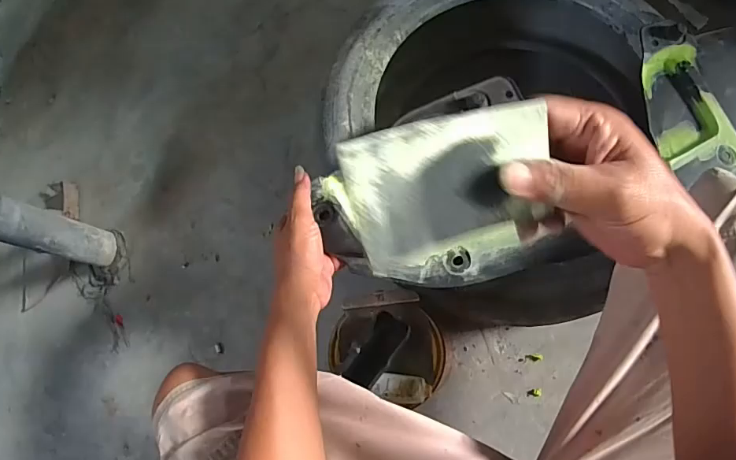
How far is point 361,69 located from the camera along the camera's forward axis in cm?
65.8

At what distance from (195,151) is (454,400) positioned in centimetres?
68.7

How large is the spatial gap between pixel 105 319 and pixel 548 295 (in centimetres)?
86.0

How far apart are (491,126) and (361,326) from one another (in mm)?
390

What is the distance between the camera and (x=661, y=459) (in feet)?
1.145

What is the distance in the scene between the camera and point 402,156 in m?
0.238

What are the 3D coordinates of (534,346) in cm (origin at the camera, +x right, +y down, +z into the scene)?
(25.6, 17.7, 70.3)

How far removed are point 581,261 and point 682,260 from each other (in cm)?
26.3

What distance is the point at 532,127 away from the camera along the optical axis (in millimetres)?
252

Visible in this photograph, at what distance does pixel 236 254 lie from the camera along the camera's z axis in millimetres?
850

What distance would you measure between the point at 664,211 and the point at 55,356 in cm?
115.3

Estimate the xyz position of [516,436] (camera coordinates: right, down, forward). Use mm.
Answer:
(226, 316, 673)

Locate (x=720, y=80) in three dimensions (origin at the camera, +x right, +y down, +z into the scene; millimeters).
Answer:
(472, -236, 523)

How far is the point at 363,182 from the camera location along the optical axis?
0.786 ft

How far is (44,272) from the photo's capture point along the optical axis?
0.982 meters

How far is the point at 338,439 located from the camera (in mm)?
445

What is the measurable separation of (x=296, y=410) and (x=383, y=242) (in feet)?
0.758

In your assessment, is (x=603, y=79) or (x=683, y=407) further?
(x=603, y=79)

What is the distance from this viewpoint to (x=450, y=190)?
25.4 centimetres
